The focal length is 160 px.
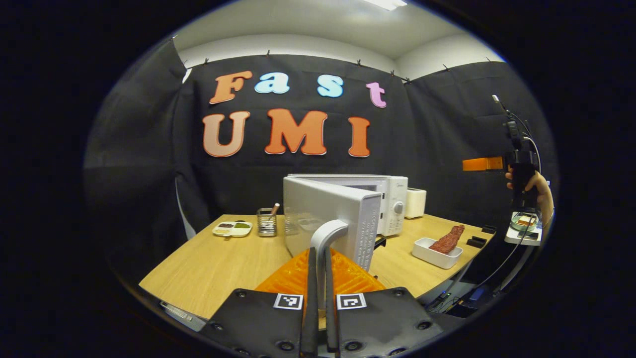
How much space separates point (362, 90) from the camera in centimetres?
100.3

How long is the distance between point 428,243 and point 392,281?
0.697 feet

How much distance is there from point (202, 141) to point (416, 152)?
1.620 metres

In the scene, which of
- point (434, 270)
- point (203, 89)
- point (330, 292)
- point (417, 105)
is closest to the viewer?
point (330, 292)

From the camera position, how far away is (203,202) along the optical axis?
89.2 cm

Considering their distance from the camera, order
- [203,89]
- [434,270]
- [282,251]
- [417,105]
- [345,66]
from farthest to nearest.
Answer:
1. [417,105]
2. [345,66]
3. [203,89]
4. [282,251]
5. [434,270]

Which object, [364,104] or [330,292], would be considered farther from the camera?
[364,104]

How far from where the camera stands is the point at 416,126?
1171mm

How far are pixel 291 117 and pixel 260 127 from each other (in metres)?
0.196

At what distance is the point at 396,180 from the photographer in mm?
478

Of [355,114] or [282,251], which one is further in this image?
[355,114]

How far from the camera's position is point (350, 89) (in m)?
0.975

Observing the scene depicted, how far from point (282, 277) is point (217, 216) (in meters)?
1.052

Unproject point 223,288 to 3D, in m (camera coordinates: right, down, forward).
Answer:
(-0.199, 0.253, 0.219)

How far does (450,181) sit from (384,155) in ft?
1.899

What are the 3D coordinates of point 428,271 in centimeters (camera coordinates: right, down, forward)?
(27.9, 25.5, 26.9)

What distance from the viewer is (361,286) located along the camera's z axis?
78 millimetres

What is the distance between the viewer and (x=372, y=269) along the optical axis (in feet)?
1.073

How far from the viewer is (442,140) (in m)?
0.932

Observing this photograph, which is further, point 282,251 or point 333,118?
point 333,118

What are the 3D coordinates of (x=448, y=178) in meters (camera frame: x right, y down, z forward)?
(0.985, -0.031, 0.897)

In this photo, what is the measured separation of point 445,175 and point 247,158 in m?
1.386

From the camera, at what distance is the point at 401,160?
112.0cm
